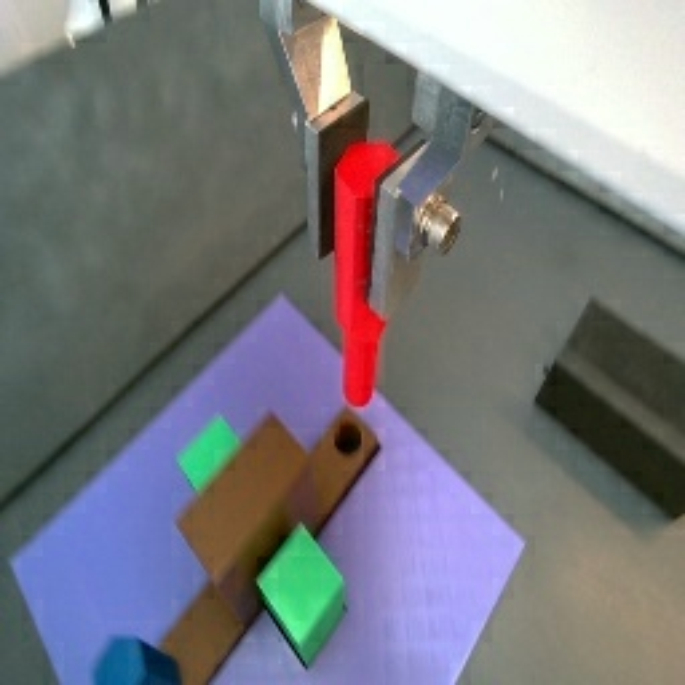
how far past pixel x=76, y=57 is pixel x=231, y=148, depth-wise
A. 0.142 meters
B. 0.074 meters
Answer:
B.
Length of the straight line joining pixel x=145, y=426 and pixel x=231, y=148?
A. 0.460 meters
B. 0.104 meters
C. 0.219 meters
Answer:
C.
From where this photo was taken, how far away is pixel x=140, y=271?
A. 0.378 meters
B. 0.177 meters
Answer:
A.
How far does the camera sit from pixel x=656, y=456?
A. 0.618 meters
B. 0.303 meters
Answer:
B.
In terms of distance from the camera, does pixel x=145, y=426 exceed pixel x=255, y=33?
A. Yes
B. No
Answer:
B.
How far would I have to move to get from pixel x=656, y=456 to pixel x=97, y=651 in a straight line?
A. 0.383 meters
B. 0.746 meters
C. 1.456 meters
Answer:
A.
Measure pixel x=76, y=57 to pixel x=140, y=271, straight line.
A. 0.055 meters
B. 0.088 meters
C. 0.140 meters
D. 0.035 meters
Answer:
C.
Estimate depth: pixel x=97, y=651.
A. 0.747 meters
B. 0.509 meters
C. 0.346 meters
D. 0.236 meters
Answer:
D.
